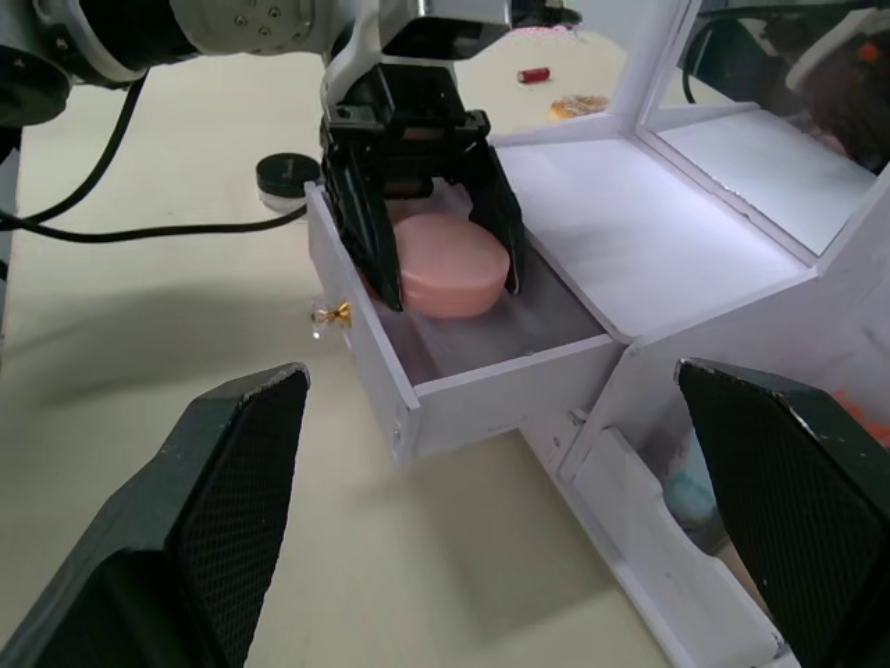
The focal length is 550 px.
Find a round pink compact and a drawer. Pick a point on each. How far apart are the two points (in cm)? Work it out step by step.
Round pink compact: at (455, 265), depth ≈ 23.0 cm
Drawer: at (449, 383), depth ≈ 19.0 cm
Gap in the image plane ≈ 4.6 cm
Depth gap = 23.0 − 19.0 = 4.0 cm
Total distance = √(gap in the image plane² + depth gap²) = √(4.6² + 4.0²) = 6.1 cm
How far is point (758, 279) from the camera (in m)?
0.257
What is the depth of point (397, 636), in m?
0.240
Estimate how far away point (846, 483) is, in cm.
6.2
